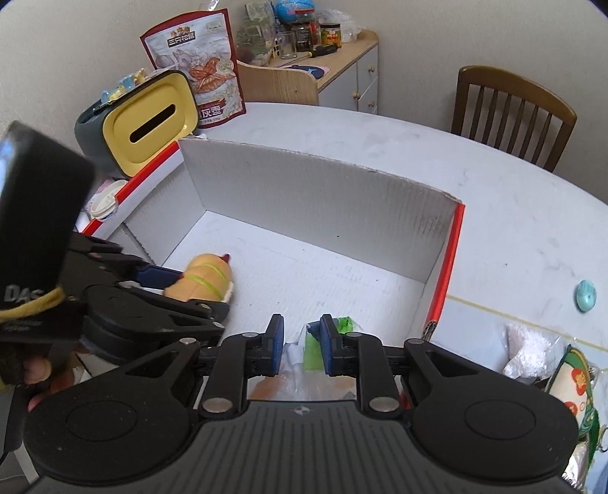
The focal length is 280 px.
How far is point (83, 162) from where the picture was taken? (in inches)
2.6
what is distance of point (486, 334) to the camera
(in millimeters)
214
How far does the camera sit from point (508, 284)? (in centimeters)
23.9
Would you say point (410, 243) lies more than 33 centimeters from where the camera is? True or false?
false
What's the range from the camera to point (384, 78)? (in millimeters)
904
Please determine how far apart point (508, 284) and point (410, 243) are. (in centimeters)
13.4
